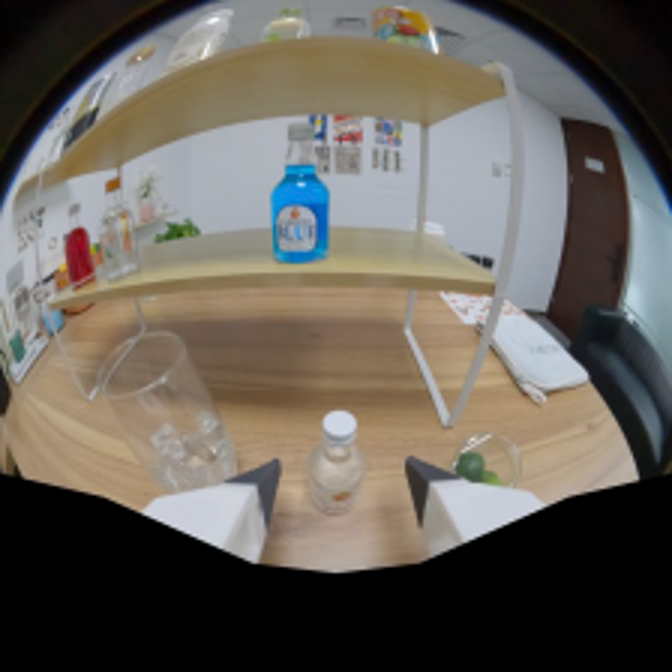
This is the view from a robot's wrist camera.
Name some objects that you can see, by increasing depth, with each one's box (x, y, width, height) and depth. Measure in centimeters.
1. clear glass cup: [99, 330, 138, 162], 10.5 cm
2. clear ice cube: [150, 423, 39, 39], 11.0 cm
3. clear ice cube: [195, 411, 33, 42], 13.5 cm
4. clear glass bottle: [309, 411, 57, 102], 14.1 cm
5. blue liquid bottle: [270, 123, 60, 141], 14.7 cm
6. green lime: [456, 453, 30, 30], 15.6 cm
7. glass bowl: [450, 432, 72, 54], 16.2 cm
8. white cloth pouch: [492, 315, 96, 90], 31.4 cm
9. green potted plant: [156, 219, 45, 24], 116.5 cm

